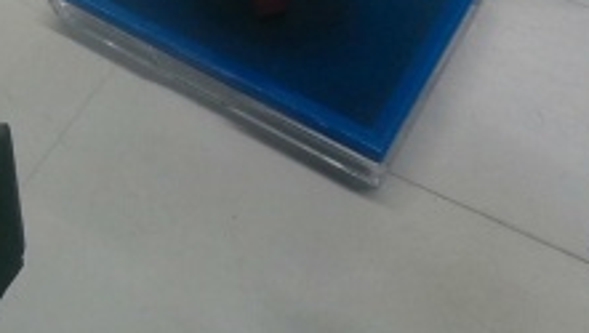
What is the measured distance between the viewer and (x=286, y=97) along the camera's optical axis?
180 mm

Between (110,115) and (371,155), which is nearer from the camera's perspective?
(371,155)

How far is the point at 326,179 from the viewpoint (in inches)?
7.35

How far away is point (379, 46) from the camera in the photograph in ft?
0.62

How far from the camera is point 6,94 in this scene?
0.659 ft

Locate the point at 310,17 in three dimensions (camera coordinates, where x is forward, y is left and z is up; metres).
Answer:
(0.193, -0.005, 0.050)

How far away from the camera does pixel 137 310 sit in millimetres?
171

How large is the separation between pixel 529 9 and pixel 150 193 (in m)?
0.15

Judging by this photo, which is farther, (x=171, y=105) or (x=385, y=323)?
(x=171, y=105)

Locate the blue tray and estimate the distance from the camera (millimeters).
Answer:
[155,9], 195 millimeters

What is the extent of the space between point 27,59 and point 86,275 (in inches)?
3.43

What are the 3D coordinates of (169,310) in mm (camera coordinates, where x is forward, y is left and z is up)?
(171, 37, -41)

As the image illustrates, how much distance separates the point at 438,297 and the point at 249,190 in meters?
0.06

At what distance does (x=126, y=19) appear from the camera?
7.58 inches

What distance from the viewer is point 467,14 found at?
195mm

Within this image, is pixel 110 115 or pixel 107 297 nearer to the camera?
pixel 107 297

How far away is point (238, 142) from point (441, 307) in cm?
7.9

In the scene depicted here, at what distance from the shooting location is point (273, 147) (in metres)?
0.19
